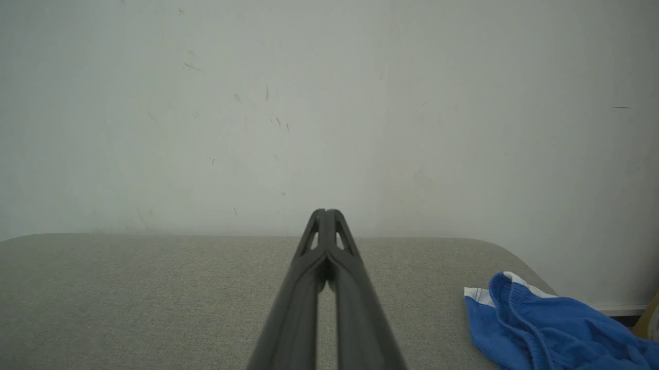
The estimated depth of the garment at (556, 328) from the camera is 22.3cm.
The estimated depth of point (221, 313) from the camera is 29.9cm.
Measured from the camera, point (82, 17) is 46.2cm away.
Between point (141, 337) and point (384, 246), the one that lies farther from the camera is point (384, 246).
Of point (338, 62) and point (209, 173), the more remote from the camera is point (209, 173).
Seen from the camera, point (213, 265) lies at a depth of 39.2cm.
